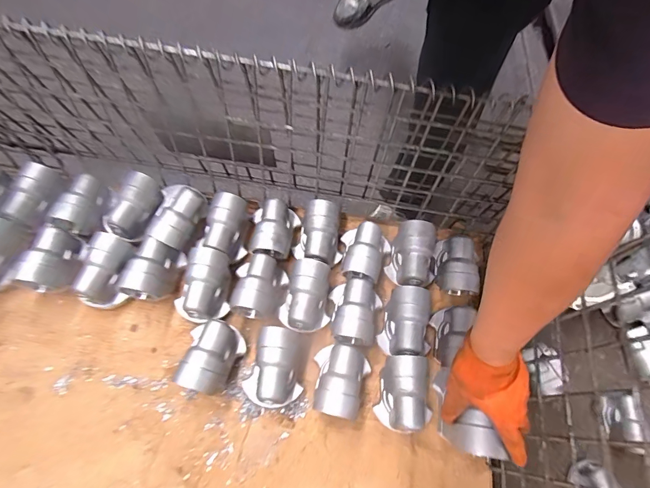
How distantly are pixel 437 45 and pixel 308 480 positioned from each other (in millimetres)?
776

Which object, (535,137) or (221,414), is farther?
(221,414)

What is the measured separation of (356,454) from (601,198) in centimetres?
57.2

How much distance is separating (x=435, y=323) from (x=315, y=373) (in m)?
0.25

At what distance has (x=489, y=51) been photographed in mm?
612

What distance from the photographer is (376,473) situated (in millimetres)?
640

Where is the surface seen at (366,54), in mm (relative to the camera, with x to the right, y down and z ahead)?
(167, -755, 1483)

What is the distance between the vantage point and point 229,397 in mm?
658

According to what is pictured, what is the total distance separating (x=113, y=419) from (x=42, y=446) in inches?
4.39

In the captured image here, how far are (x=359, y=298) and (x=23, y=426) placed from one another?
0.61 meters

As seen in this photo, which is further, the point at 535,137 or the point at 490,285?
the point at 490,285

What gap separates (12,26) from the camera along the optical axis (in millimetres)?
527

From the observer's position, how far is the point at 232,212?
0.75 meters

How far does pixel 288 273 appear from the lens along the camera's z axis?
0.75 metres

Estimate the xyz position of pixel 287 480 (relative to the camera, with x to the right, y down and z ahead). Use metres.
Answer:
(-0.062, 0.388, 0.610)

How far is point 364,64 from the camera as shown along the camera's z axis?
4.899ft

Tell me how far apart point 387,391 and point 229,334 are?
29.1 cm

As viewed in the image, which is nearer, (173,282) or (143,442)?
(143,442)

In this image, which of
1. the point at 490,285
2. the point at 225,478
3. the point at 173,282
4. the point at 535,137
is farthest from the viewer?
the point at 173,282

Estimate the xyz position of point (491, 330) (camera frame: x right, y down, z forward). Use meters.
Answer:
(0.180, 0.094, 0.403)

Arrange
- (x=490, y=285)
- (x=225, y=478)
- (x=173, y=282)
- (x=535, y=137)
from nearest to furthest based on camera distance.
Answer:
1. (x=535, y=137)
2. (x=490, y=285)
3. (x=225, y=478)
4. (x=173, y=282)

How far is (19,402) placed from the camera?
64.6cm

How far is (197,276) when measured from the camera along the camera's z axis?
68.0 cm
